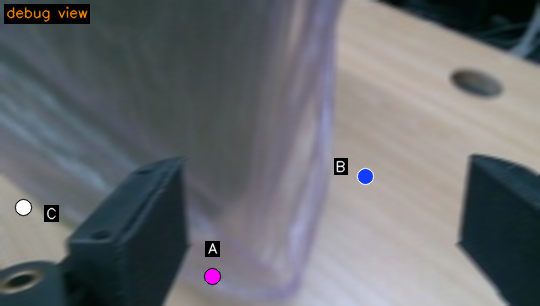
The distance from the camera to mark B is 11.5 inches.
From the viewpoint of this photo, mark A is 9.1 inches away.
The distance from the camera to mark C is 10.3 inches.
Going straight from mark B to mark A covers 5.0 inches.
